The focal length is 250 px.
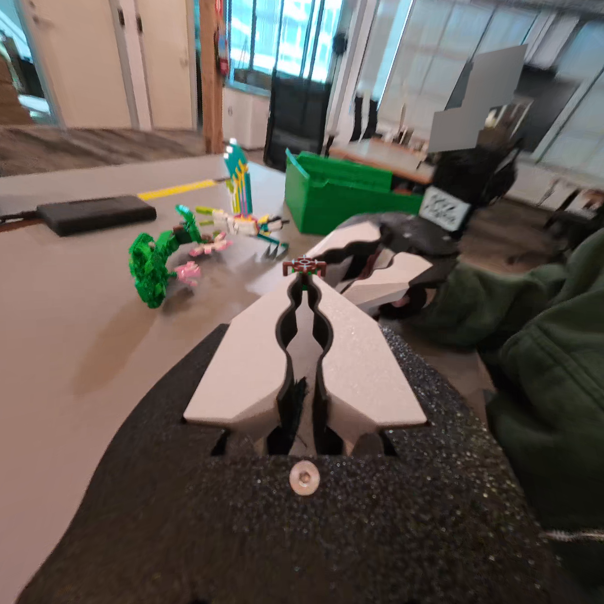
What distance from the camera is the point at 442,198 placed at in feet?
0.741

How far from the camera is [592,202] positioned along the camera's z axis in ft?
9.926

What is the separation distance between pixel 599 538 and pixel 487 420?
0.336 ft

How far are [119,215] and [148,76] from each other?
4809mm

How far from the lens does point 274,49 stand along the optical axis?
4.618 meters

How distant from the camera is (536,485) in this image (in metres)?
0.191

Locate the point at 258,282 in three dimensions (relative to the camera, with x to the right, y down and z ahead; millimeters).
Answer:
(-59, -27, 342)

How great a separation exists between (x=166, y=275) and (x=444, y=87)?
272.39 inches

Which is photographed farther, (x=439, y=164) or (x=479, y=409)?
(x=479, y=409)

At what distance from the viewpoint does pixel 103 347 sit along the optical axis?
0.221 metres

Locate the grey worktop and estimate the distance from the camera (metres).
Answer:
[81,310], 0.245 metres

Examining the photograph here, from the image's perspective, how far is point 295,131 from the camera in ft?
6.650

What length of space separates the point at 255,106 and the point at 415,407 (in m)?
4.878

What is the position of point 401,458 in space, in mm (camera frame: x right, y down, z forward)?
(22, 35, 56)

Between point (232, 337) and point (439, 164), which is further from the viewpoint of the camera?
point (439, 164)

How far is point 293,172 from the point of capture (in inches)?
20.36

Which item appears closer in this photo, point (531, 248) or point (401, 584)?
point (401, 584)

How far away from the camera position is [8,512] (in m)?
0.135
